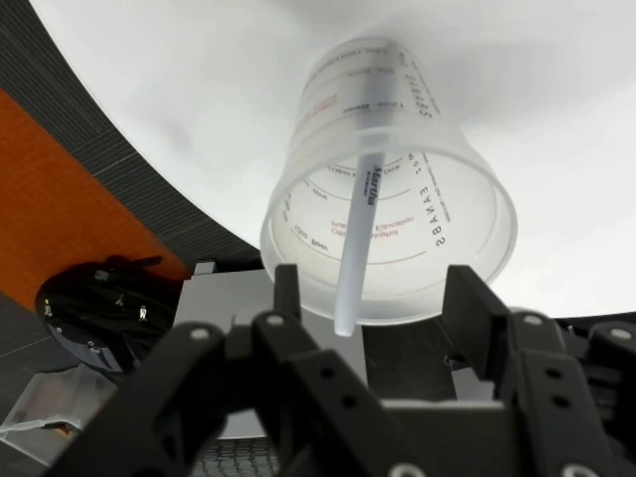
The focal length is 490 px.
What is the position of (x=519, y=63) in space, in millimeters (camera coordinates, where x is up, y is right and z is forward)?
(86, 99, 249)

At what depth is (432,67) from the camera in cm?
24.9

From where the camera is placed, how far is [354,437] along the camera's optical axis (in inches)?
3.02

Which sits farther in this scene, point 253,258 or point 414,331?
point 414,331

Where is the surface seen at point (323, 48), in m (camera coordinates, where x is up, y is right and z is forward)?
(0.094, 0.002, 0.241)

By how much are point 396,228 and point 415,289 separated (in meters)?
0.033

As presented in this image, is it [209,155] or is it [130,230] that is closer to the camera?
[209,155]

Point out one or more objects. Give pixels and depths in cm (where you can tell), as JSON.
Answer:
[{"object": "marker", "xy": [358, 238], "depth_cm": 20.0}, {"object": "clear cup", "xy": [451, 191]}]

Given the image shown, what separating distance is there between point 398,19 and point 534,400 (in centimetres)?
19.3

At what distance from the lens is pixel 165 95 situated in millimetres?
257

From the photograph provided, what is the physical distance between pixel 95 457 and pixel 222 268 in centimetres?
133.7

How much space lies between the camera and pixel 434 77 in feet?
0.829

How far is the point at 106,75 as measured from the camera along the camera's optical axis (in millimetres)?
248

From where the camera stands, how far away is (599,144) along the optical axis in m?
0.283

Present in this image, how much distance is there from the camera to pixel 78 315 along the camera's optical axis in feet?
4.240

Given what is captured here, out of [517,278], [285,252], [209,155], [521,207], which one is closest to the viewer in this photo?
[285,252]

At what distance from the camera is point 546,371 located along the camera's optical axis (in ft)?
0.325

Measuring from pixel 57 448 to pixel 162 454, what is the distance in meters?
2.128
